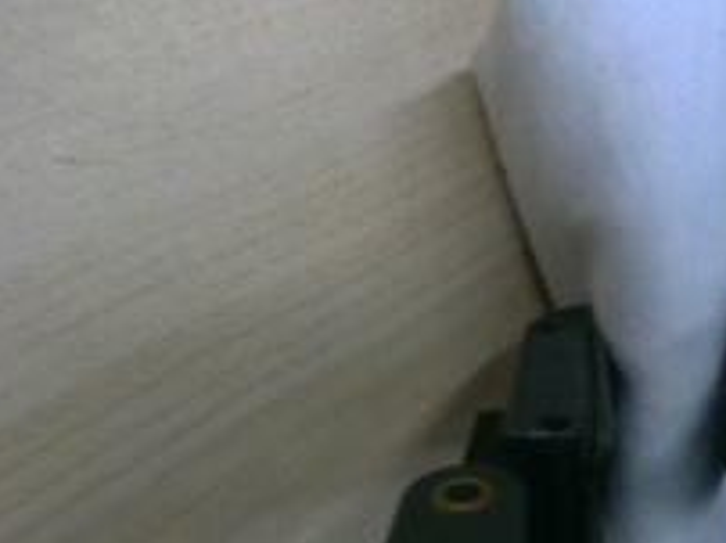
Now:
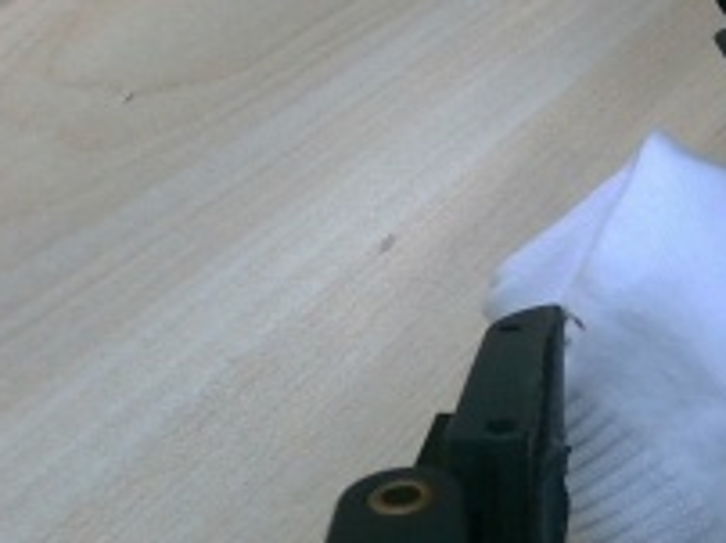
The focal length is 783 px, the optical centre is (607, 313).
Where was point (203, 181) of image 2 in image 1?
out of view
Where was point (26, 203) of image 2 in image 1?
out of view
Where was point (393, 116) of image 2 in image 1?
out of view
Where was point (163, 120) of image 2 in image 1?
out of view
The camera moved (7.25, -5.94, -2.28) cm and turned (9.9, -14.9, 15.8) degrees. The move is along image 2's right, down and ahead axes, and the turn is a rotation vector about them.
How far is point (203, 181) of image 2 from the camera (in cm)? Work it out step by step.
In image 1: out of view, so can't triangulate
Depth: about 16.0 cm
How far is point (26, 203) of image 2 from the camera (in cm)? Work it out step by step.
In image 1: out of view, so can't triangulate
Depth: about 15.0 cm
